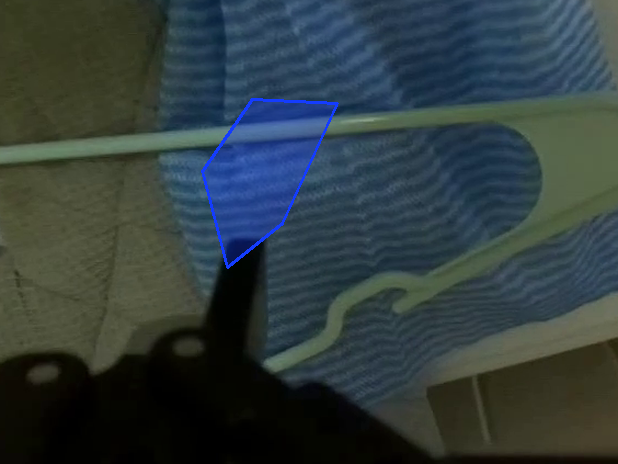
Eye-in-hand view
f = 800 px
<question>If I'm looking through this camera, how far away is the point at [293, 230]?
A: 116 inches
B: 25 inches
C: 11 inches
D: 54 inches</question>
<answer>C</answer>
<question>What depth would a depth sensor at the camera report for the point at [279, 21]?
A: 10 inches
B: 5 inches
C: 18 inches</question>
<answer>A</answer>
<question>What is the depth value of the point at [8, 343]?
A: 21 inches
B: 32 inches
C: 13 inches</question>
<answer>C</answer>
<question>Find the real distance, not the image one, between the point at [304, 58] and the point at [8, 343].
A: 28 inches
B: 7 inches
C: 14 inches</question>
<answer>B</answer>
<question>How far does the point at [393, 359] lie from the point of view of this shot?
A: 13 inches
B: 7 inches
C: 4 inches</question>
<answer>A</answer>
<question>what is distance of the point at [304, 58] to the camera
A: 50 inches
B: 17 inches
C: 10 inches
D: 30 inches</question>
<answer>C</answer>
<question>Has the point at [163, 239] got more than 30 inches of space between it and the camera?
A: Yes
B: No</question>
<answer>B</answer>
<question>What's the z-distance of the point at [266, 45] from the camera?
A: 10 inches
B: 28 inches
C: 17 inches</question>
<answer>A</answer>
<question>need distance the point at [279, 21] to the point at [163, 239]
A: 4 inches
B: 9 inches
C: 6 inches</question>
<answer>A</answer>
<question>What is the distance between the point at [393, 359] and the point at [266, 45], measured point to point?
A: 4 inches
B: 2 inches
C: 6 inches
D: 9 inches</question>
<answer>C</answer>
